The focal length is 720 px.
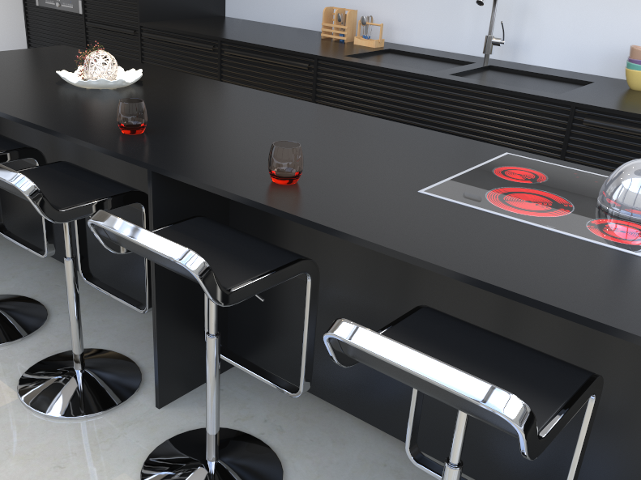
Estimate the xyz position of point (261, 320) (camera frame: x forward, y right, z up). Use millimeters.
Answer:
(2423, -201, -272)

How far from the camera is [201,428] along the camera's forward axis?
2.28m

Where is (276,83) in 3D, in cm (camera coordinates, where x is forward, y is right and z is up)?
(425, -26, 92)

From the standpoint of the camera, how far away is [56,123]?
2381 millimetres

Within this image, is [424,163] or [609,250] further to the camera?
[424,163]

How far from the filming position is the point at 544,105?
10.9 feet

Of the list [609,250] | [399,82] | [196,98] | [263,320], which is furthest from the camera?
[399,82]

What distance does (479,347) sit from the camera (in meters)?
1.46

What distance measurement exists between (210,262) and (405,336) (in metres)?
0.53

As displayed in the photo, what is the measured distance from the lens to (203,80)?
3.18 m

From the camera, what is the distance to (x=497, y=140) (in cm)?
350

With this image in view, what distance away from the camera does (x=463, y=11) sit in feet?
14.0

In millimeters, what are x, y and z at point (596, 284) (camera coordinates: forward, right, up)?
(1504, 568, -92)

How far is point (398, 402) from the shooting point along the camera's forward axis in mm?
2146

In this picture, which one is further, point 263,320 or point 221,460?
point 263,320

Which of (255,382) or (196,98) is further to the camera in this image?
(196,98)

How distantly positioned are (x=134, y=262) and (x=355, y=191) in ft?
3.94

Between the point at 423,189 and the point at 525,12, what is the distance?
2503 mm

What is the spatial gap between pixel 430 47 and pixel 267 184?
285 cm

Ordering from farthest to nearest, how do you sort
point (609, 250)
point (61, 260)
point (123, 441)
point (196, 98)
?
1. point (61, 260)
2. point (196, 98)
3. point (123, 441)
4. point (609, 250)

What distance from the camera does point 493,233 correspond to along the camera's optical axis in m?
1.73

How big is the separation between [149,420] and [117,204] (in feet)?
2.39

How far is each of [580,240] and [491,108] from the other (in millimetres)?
1872
